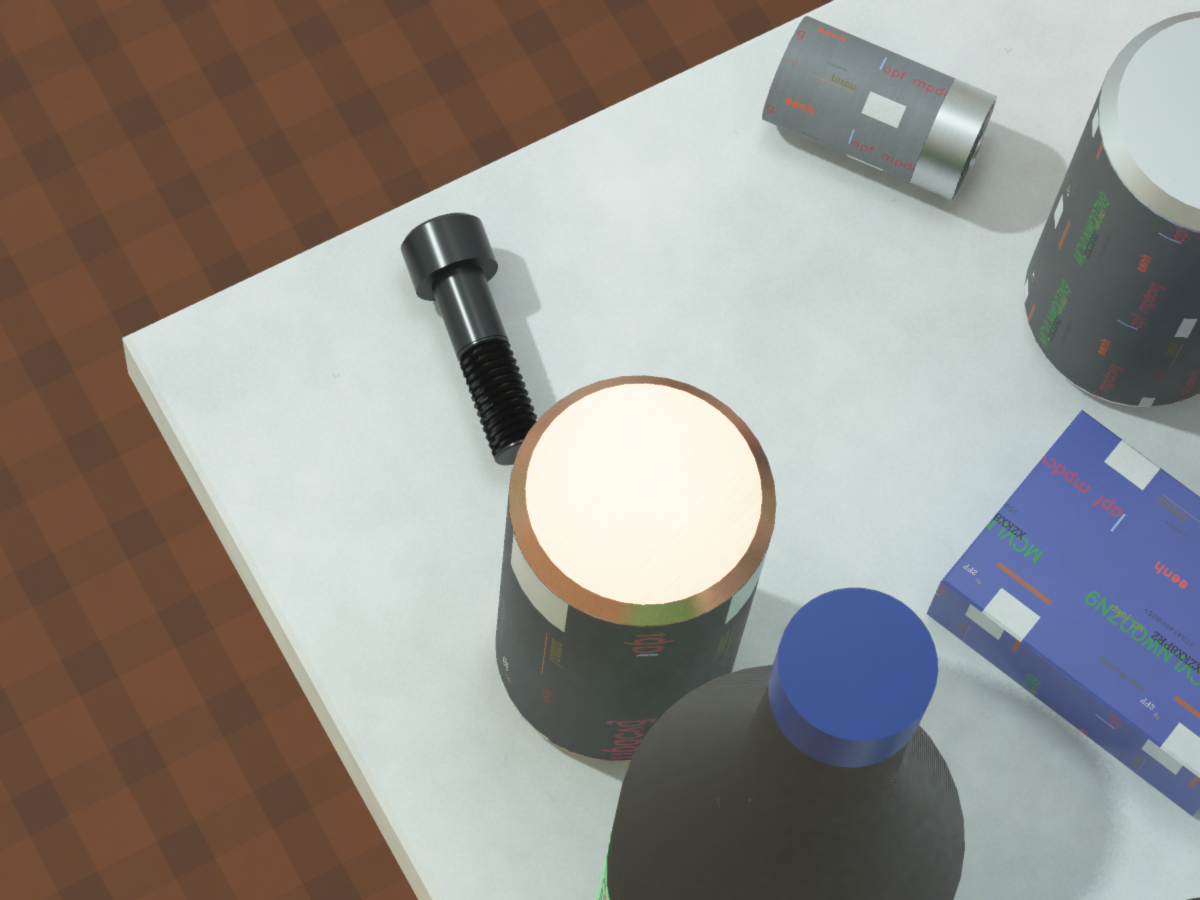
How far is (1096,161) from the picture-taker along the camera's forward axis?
896mm

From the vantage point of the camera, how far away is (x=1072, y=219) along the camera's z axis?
92.7 centimetres

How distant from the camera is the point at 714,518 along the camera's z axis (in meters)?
0.838

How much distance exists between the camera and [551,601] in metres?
0.839

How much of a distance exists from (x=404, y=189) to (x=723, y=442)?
1.065 meters

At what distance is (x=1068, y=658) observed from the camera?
92.8 cm

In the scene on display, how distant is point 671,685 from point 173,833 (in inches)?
35.83

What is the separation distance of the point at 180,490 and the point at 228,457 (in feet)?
2.818

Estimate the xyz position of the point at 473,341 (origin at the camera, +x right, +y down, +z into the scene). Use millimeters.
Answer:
(-36, -31, 964)

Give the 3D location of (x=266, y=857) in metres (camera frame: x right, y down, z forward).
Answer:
(-0.170, 0.208, 1.746)

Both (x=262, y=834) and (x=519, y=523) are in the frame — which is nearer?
(x=519, y=523)

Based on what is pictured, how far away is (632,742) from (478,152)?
3.330 feet

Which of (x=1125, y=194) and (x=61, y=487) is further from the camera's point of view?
(x=61, y=487)

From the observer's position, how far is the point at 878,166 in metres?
0.998

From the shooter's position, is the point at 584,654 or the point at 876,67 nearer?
the point at 584,654

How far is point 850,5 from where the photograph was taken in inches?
40.67

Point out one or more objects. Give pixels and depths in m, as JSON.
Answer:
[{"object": "bolt", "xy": [472, 323], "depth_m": 0.965}, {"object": "battery", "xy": [879, 107], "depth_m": 0.985}]

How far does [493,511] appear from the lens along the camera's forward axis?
96.6cm
